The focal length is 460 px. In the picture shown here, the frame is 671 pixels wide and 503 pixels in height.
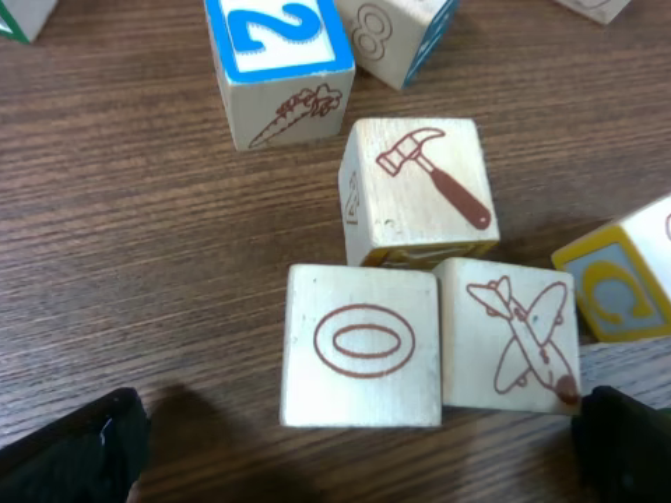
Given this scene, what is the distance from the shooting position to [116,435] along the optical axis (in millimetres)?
89

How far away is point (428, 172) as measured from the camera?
102 millimetres

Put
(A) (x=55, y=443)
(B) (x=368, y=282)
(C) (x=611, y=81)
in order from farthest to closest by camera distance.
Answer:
(C) (x=611, y=81) > (B) (x=368, y=282) > (A) (x=55, y=443)

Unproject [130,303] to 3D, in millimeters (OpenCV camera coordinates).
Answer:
(-51, 13, 116)

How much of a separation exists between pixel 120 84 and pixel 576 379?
0.140m

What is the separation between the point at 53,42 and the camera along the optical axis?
0.133 meters

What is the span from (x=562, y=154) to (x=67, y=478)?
154mm

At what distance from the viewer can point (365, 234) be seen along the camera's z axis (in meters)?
0.102

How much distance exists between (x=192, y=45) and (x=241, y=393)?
0.335 feet

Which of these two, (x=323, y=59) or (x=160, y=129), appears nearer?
(x=323, y=59)

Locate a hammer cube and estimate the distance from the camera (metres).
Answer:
(417, 189), 0.101 metres

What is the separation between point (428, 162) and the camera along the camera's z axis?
10.3 centimetres

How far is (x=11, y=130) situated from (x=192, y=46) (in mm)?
54

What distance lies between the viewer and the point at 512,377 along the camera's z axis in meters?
0.092

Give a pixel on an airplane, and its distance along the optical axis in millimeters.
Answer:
[517,338], 94 millimeters

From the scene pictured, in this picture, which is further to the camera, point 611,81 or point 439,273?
point 611,81

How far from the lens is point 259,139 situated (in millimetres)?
124

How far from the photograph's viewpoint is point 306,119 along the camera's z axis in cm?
12.1

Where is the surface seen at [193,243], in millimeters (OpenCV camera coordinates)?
(-37, -2, 122)
